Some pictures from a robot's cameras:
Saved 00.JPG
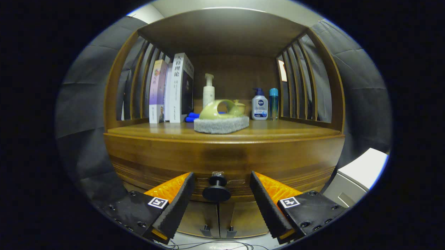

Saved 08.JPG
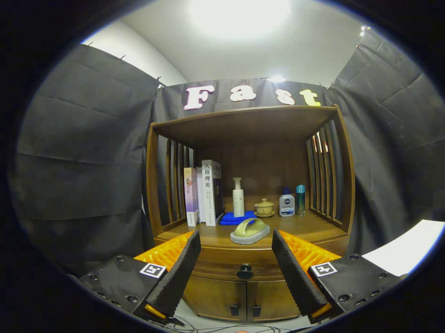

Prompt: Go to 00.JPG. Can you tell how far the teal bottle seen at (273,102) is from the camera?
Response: 16.2 inches.

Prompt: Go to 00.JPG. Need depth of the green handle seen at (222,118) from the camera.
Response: 6.8 inches.

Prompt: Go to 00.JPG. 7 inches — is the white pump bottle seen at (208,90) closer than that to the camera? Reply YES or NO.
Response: NO.

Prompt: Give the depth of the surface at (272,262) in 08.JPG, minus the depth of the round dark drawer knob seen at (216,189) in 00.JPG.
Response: 6.7 inches.

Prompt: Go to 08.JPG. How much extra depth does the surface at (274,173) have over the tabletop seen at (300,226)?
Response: 10.2 inches.

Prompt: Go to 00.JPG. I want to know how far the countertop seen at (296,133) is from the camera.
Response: 6.7 inches.

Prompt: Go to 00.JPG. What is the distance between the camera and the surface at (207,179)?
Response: 6.1 inches.

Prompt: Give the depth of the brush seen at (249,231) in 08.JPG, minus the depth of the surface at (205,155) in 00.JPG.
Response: 7.7 inches.

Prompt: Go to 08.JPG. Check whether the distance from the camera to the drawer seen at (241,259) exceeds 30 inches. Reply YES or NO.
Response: NO.

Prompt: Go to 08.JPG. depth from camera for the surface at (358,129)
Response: 35.7 inches.

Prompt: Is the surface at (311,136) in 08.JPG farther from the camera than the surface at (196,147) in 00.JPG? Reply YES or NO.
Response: YES.

